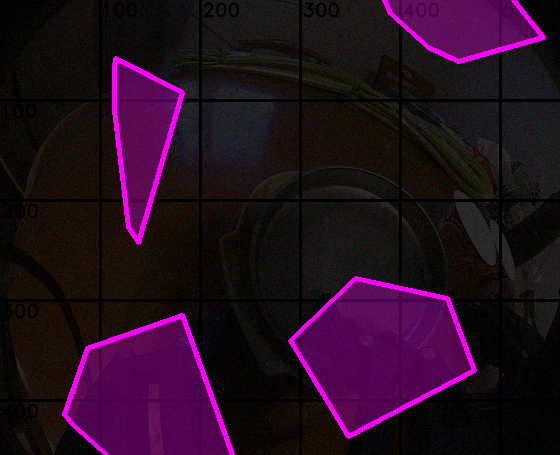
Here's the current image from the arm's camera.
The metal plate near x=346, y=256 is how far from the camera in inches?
About 5.4in.
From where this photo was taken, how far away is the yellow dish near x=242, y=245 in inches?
About 4.6in.
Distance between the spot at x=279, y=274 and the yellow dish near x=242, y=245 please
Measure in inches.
About 1.1in.
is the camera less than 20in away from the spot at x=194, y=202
Yes.
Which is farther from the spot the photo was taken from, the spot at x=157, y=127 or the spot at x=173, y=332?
The spot at x=157, y=127.
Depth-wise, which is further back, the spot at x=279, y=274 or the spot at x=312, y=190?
The spot at x=312, y=190.
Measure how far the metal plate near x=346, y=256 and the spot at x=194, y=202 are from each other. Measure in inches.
About 4.9in.
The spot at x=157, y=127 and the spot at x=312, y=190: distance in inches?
About 7.9in.
